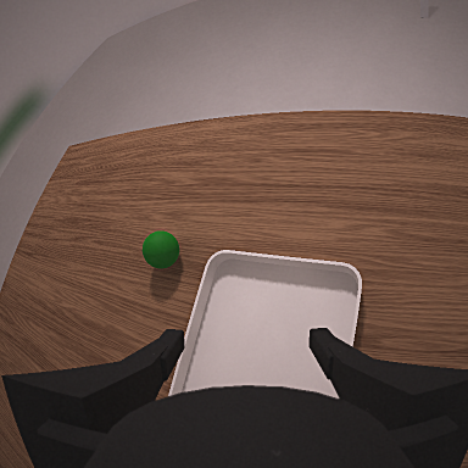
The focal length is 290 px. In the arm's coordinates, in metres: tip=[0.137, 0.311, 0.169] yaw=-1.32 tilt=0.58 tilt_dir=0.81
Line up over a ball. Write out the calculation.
Ball: pixel (160, 249)
Spot straight below the gripper: (293, 355)
Offset right in the picture ≈ -0.128 m
Offset up in the picture ≈ 0.109 m
Picture right, in the arm's axes = (cos(yaw), sin(yaw)) = (cos(-1.32), sin(-1.32)) = (0.248, -0.969)
Picture up, in the arm's axes = (-sin(yaw), cos(yaw)) = (0.969, 0.248)
Move = offset right * picture right + offset up * picture up = -0.128 * (0.248, -0.969) + 0.109 * (0.969, 0.248) = (0.074, 0.151) m
Goal = tip + move = (0.137, 0.311) + (0.074, 0.151) = (0.211, 0.462) m
Distance to move = sqrt(0.074^2 + 0.151^2) = 0.168 m
Lined up to begin with (within 0.02 m)? 0.168 >= 0.02, so no
